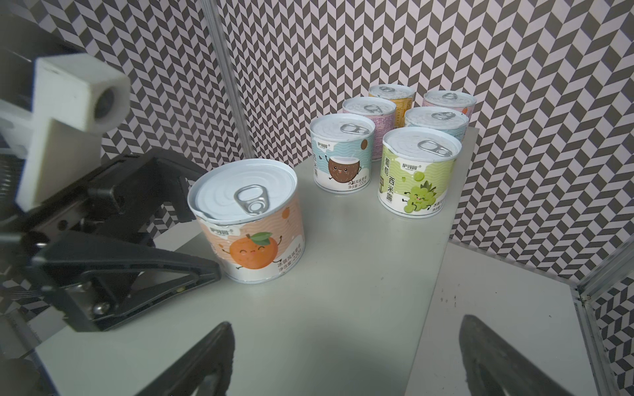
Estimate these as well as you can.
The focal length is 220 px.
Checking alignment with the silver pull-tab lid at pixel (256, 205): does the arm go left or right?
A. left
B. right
A
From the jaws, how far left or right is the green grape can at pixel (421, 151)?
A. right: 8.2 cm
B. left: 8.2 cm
A
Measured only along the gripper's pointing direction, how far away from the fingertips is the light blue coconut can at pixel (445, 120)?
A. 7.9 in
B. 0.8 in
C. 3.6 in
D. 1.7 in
A
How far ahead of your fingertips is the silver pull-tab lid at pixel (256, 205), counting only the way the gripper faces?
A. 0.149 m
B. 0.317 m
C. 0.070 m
C
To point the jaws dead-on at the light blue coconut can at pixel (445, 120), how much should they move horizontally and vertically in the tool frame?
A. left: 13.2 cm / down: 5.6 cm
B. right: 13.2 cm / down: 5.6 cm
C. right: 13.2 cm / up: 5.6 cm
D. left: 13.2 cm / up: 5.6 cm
C
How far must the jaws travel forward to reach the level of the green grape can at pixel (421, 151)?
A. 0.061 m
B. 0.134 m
B
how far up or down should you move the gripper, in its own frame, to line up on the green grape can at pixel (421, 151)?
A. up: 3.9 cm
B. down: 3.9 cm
A
